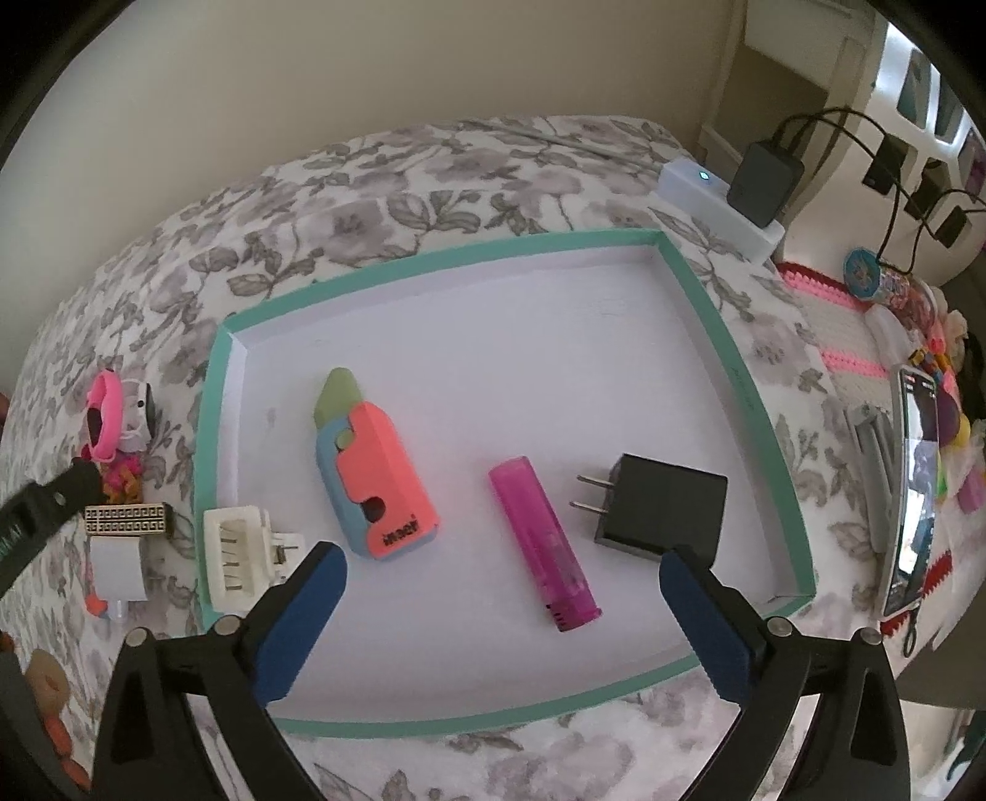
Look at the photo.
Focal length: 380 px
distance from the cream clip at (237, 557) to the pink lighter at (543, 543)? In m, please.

It's about 0.145 m.

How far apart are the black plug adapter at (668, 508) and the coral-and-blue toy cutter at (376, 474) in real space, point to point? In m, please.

~0.126 m

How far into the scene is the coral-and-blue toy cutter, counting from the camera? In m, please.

Maybe 0.160 m.

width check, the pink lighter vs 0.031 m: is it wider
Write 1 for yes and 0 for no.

0

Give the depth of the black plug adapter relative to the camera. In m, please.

Its depth is about 0.145 m.

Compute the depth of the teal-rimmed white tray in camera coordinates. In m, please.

That's 0.186 m.

